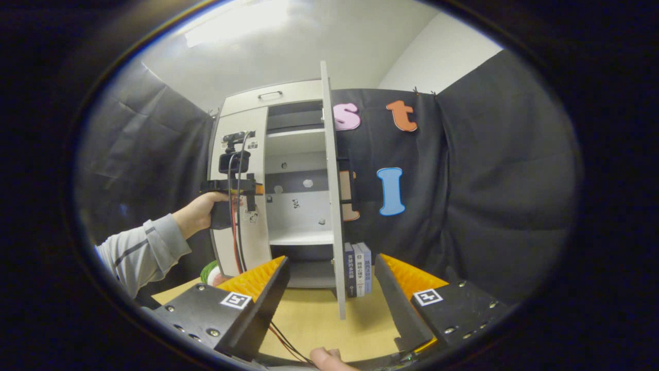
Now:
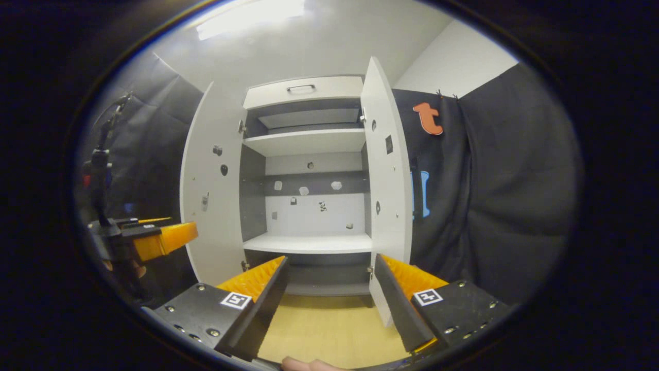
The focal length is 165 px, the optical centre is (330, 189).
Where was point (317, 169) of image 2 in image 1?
[290, 168]
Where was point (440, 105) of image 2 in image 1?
[416, 102]
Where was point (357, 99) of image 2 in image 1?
[320, 101]
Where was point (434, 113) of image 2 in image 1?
[409, 110]
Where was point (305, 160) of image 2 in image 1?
[279, 161]
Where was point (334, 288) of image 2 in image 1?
[304, 281]
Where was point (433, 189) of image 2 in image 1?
[408, 185]
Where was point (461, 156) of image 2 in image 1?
[437, 151]
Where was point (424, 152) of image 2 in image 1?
[398, 149]
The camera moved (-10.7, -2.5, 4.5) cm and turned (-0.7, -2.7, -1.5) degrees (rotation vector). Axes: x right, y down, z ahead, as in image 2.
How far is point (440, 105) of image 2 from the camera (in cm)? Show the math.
In image 1: (416, 102)
Lens distortion: too large to triangulate
Estimated depth ≈ 85.0 cm
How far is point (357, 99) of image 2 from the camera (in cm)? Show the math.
In image 1: (320, 101)
Lens distortion: too large to triangulate
Estimated depth ≈ 55.2 cm
